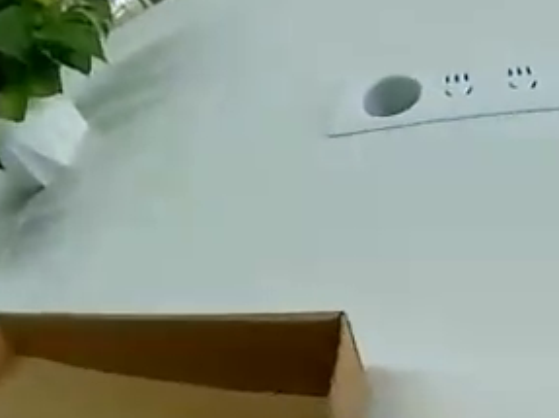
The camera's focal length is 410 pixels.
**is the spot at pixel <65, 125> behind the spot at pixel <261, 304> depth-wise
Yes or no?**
Yes

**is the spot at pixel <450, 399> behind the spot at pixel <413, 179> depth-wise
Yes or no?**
No

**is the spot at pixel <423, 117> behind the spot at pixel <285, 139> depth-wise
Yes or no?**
No

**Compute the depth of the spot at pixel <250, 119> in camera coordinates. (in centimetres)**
32.5

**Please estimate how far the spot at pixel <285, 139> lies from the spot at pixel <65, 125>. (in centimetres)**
36.6

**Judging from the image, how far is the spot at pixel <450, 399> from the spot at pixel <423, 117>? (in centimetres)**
16.4

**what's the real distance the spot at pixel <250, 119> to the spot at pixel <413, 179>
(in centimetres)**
15.8

